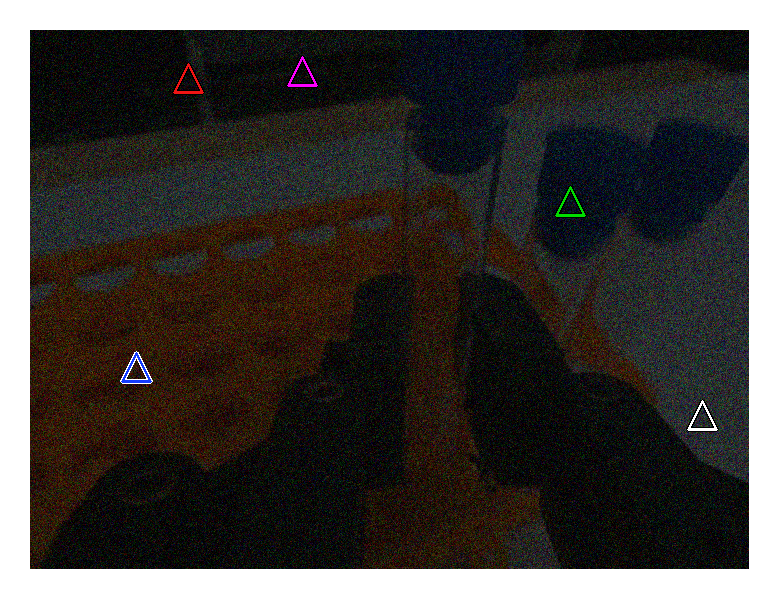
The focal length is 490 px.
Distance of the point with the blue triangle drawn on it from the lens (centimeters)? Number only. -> 13
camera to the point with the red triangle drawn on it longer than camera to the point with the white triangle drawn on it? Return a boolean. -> true
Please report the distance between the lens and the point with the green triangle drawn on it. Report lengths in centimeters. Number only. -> 8
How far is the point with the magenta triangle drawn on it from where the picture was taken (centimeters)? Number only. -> 205
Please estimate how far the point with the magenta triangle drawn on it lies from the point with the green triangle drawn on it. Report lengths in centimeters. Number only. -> 222
